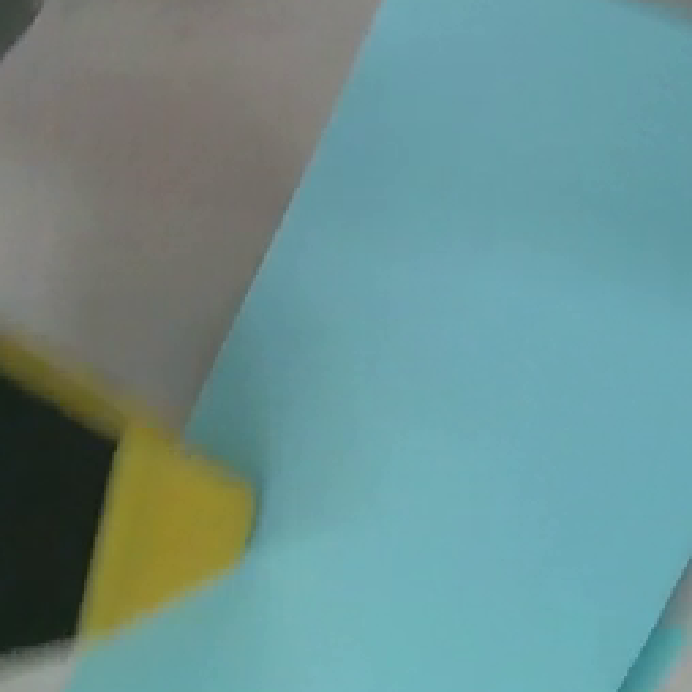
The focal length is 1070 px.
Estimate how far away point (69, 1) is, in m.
0.297
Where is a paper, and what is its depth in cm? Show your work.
Position in the image: (508, 499)
Edge pixels: (217, 364), (680, 577)
Size in the image = sqrt((680 - 217)^2 + (577 - 364)^2) = 510 px
Physical size ≈ 9.7 cm
Distance = focal length * physical size / size in the image = 1070 * 9.7 / 510 = 20.4 cm
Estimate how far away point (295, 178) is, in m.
0.248
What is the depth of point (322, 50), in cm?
25.0
